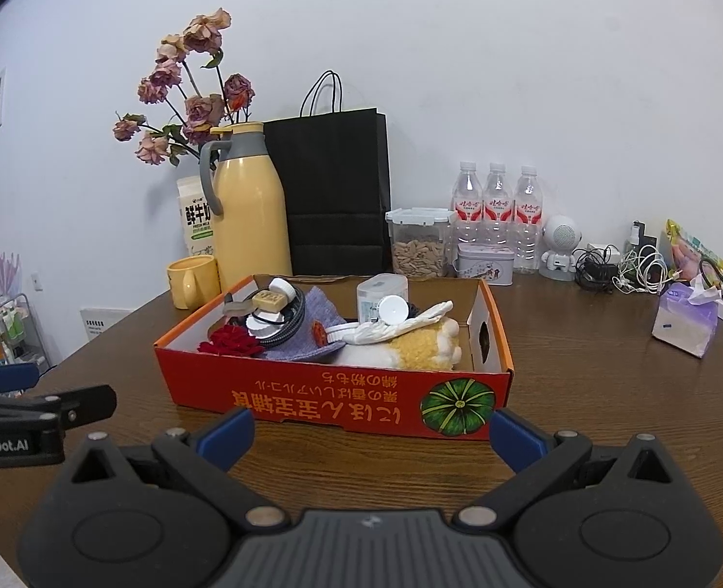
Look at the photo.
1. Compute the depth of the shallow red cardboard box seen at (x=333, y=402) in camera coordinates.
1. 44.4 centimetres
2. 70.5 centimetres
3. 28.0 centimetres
3
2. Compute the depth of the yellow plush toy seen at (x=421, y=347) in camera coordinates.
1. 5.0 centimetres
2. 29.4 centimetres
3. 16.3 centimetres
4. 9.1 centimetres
2
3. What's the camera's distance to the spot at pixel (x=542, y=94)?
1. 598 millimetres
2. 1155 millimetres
1
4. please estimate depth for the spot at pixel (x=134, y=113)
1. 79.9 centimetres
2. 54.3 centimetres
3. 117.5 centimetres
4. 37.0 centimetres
1
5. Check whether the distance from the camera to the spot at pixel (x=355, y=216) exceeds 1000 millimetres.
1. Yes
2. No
2
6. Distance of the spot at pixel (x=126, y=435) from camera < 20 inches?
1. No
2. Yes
2
